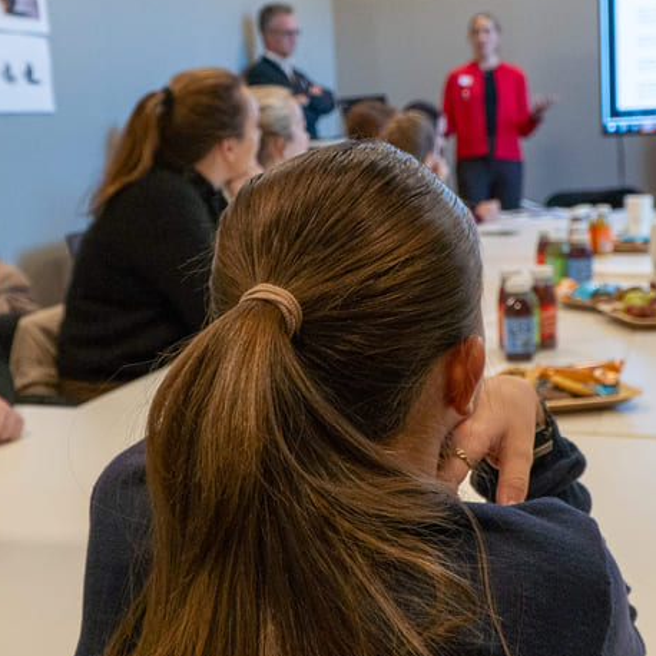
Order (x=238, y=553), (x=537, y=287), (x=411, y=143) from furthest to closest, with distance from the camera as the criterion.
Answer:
(x=411, y=143) → (x=537, y=287) → (x=238, y=553)

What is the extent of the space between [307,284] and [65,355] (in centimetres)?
166

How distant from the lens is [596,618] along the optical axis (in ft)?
2.22

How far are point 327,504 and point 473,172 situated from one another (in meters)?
5.92

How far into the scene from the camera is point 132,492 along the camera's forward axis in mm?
768

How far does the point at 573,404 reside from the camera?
147 cm

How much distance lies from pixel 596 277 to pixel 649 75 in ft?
1.80

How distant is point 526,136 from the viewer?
20.6 ft

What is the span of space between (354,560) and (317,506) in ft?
0.13

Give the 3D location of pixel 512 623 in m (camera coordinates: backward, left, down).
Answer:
(-0.66, -0.12, 0.19)

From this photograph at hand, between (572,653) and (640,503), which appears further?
(640,503)

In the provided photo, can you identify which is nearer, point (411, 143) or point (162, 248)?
point (162, 248)

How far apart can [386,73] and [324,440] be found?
6822mm

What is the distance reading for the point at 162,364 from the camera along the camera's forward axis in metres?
2.11

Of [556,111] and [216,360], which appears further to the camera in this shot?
[556,111]

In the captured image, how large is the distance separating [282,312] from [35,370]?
168 centimetres

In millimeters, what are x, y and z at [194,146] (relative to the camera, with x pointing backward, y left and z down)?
(-2242, 298, -404)

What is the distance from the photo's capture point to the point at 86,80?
14.5 ft

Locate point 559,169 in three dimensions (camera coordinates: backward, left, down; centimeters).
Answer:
(-696, -159, -109)

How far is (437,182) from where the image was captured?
2.45 feet

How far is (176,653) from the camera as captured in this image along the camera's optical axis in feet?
2.06

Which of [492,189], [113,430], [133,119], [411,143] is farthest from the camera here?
[492,189]

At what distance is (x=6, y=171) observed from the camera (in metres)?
3.92
